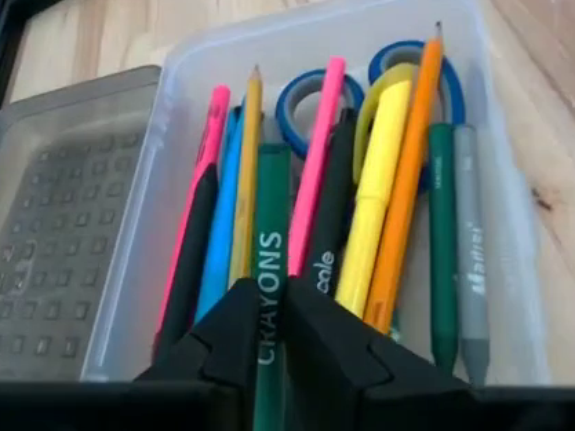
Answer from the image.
- If a grasp were aimed at the exact centre of this view, on which side of the dotted lid seen at (44, 245) would the gripper close, right or left?
- right
- Relative to the dotted lid seen at (44, 245), which way, right or left in the camera view, is the gripper's sideways misalignment?
- right
